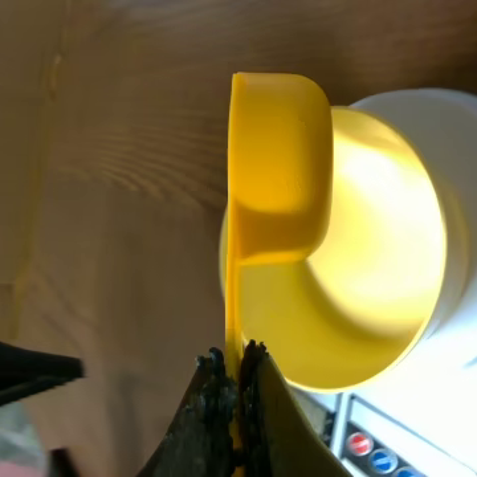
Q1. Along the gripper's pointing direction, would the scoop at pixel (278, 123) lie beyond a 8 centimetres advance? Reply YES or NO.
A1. NO

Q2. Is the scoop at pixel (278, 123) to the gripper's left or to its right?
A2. right

